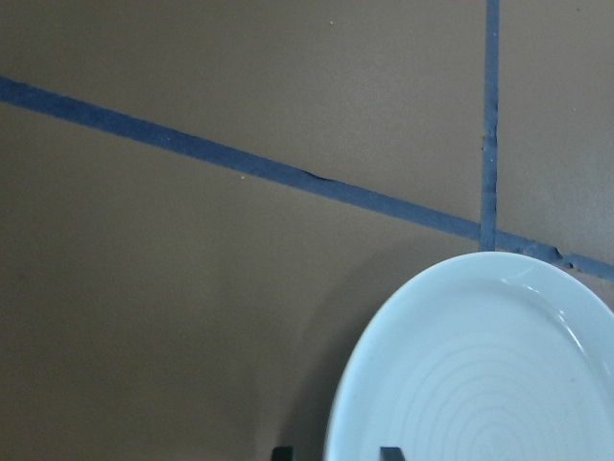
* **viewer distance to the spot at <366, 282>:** 0.206 m
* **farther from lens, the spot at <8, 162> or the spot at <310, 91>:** the spot at <310, 91>
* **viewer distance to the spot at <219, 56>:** 0.205 m
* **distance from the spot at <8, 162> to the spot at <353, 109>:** 0.152 m
